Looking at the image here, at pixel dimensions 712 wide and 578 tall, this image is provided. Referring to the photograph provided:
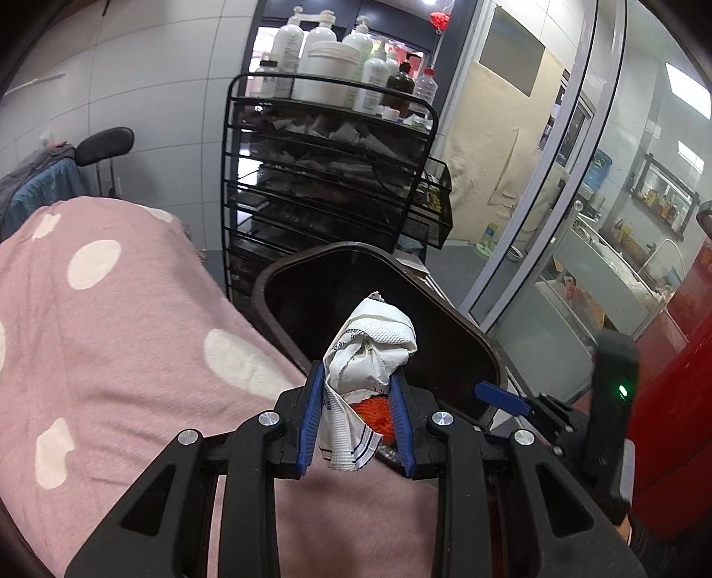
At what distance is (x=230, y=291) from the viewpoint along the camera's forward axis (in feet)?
2.83

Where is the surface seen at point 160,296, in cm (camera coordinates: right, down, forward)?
(-15.3, -0.2, 17.2)

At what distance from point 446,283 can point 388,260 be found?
48.73 inches

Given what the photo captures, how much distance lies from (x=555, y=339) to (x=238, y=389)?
3.698ft

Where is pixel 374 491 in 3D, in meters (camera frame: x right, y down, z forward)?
(0.010, 0.113, 0.130)

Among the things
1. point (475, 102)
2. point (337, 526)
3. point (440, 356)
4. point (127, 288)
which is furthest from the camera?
point (475, 102)

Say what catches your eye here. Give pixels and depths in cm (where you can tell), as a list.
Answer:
- dark brown bin (450,311): 34.1 cm
- black wire rack (329,178)
- crumpled white wrapper (370,351): 12.0 cm

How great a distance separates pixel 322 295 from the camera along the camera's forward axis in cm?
41.7

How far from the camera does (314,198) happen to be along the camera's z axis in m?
0.62

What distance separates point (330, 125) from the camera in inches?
18.91

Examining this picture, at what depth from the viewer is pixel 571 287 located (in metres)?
0.79

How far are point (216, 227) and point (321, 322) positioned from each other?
1065mm

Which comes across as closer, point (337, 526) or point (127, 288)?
point (337, 526)

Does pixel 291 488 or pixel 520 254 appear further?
pixel 520 254

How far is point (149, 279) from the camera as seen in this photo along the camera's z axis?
17.8cm

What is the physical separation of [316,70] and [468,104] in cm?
114.4

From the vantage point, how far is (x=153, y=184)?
906 millimetres

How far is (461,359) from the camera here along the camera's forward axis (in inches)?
13.58
